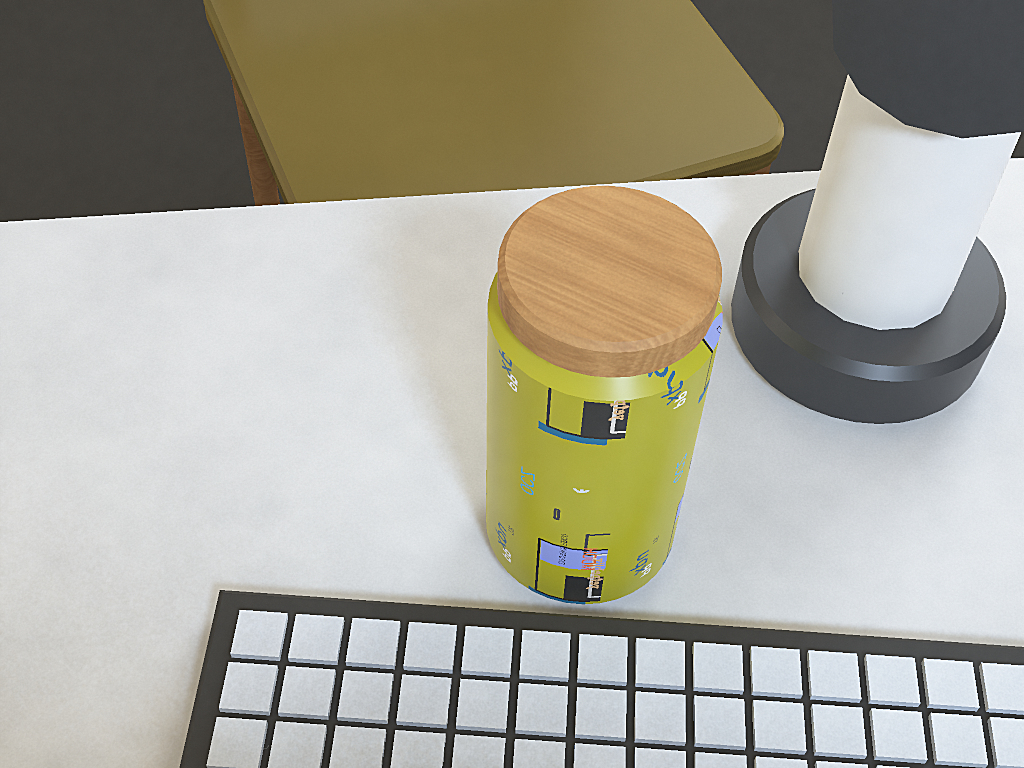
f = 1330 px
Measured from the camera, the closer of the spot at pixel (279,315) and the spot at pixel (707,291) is the spot at pixel (707,291).
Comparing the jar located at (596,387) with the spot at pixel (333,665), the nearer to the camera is the jar located at (596,387).
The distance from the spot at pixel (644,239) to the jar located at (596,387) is 4.5 cm.
